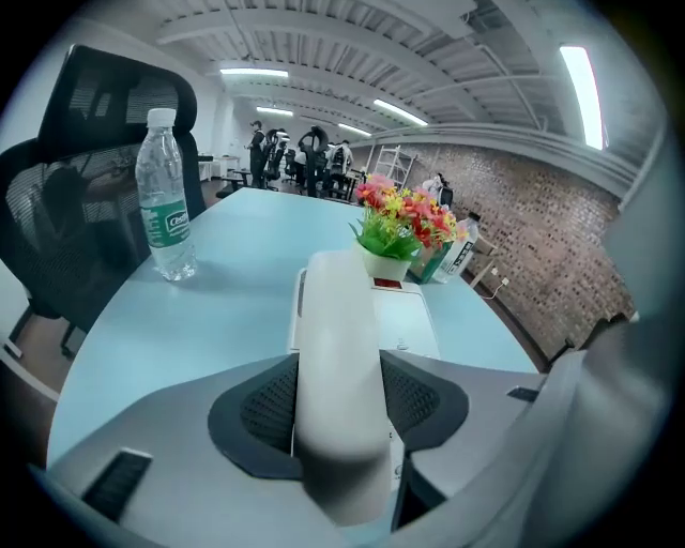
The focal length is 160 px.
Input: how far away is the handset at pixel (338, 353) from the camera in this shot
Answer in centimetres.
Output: 9.8 centimetres.
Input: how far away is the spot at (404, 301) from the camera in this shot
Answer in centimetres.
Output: 18.2 centimetres.
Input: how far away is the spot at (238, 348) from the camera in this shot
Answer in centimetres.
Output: 14.9 centimetres.
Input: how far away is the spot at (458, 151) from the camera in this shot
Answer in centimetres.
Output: 257.9 centimetres.
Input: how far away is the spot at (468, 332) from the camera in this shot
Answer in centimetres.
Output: 27.4 centimetres.
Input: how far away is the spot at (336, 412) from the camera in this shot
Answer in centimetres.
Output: 7.7 centimetres.
